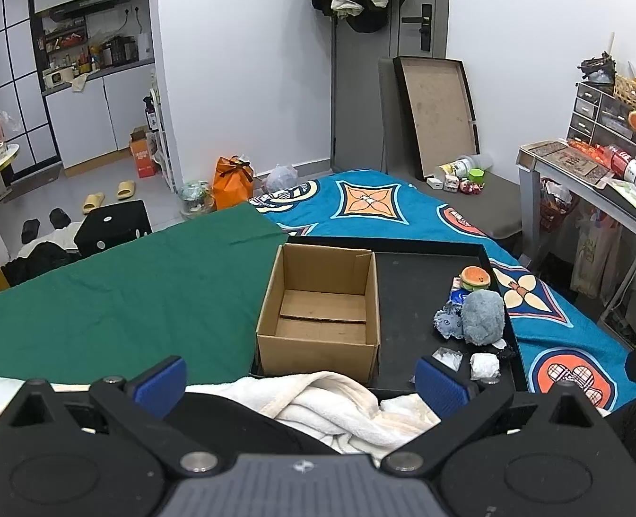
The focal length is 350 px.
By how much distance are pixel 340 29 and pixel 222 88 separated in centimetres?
72.5

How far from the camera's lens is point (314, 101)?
189.1 cm

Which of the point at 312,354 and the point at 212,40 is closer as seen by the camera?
the point at 312,354

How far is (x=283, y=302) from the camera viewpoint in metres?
0.606

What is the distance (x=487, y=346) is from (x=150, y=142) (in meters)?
2.249

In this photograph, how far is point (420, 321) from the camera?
587 mm

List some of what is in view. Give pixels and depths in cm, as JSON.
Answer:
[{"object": "blue patterned cover", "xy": [401, 205], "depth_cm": 89.7}, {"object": "burger-shaped toy", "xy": [475, 279], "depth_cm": 59.0}, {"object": "black tray", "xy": [415, 291], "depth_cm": 64.5}, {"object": "green sheet", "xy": [117, 291], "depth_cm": 65.8}, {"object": "cream blanket", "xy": [344, 404], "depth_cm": 39.4}, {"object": "grey-blue plush", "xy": [483, 317], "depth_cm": 50.5}]

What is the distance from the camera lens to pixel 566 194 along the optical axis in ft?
2.928

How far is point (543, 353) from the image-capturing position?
0.522m

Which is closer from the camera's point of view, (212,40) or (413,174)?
(413,174)

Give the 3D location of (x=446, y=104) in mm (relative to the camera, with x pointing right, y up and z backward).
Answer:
(476, 568, -1150)

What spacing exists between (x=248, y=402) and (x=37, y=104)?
3363 mm

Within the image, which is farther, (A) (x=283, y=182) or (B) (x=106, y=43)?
(B) (x=106, y=43)

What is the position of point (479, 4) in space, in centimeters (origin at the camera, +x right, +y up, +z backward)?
(60.5, 93.8, -94.5)

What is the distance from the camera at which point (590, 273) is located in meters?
0.801

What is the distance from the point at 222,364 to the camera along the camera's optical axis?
0.522m

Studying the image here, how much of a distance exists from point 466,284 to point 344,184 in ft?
1.664

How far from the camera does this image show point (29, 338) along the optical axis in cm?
53.2
